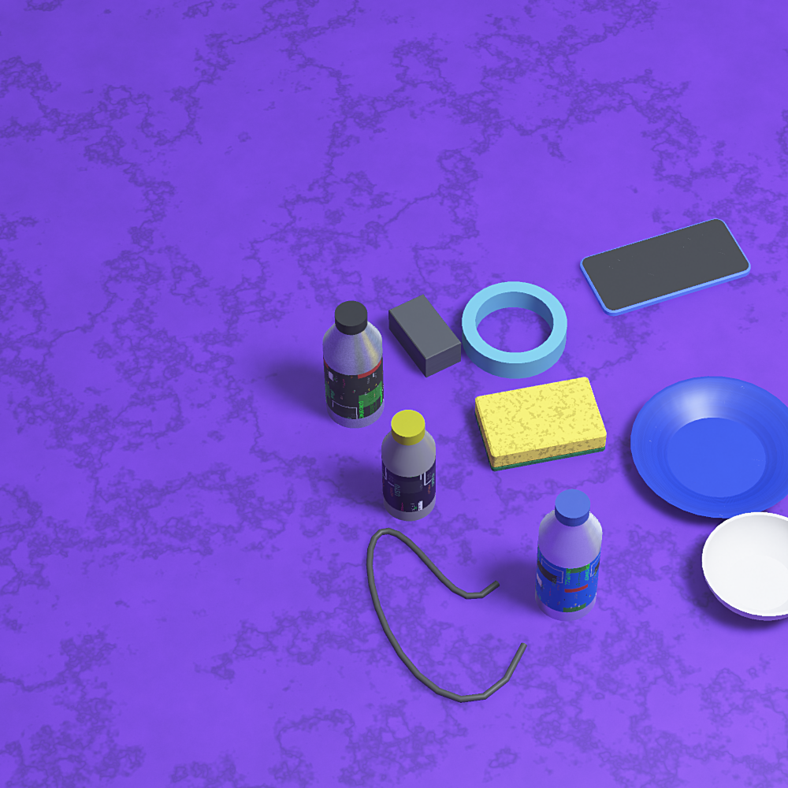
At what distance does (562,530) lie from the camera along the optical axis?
2025 mm

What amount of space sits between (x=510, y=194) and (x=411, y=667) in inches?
22.43

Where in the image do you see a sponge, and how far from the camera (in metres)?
(540, 424), 2.214 metres

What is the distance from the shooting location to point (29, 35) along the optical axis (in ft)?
8.44

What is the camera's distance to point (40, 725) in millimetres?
2060

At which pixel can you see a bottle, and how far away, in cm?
(353, 368), 217.3 cm

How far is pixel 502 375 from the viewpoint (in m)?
2.28

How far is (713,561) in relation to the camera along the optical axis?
6.993 ft

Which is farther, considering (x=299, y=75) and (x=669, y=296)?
(x=299, y=75)

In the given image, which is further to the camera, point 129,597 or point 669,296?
point 669,296

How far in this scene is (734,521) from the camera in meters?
2.14

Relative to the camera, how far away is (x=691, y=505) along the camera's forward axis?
7.111ft

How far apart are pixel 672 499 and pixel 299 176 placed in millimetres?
550

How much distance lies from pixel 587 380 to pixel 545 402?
48 millimetres

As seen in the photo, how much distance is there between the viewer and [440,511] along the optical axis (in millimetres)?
2189

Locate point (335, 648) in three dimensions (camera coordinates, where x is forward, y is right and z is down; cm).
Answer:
(210.2, -5.2, 22.6)

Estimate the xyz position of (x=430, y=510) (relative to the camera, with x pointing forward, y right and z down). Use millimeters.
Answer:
(2186, 34, 107)

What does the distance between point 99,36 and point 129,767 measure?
0.89 meters

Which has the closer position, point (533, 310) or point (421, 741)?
point (421, 741)
